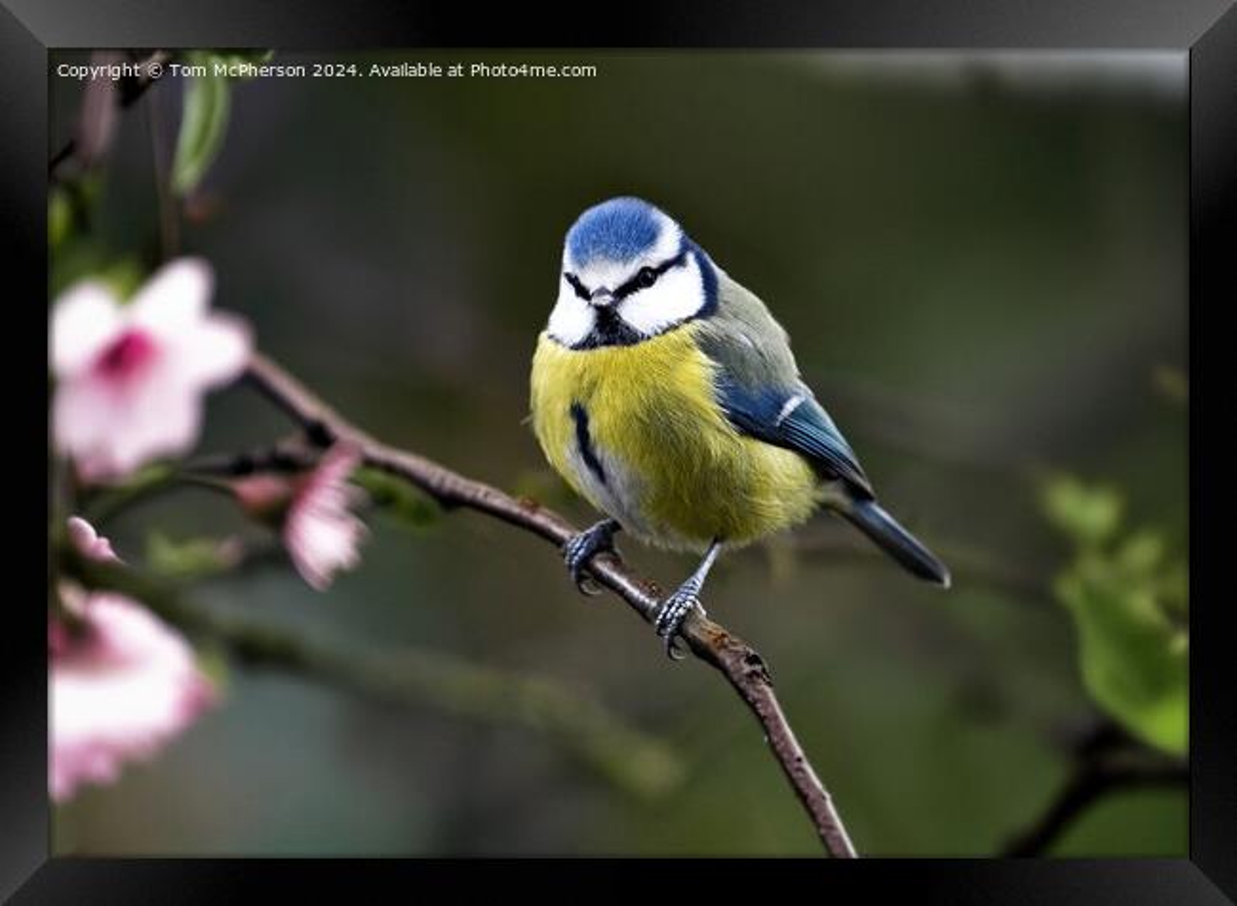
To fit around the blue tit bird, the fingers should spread 0.057 meters.
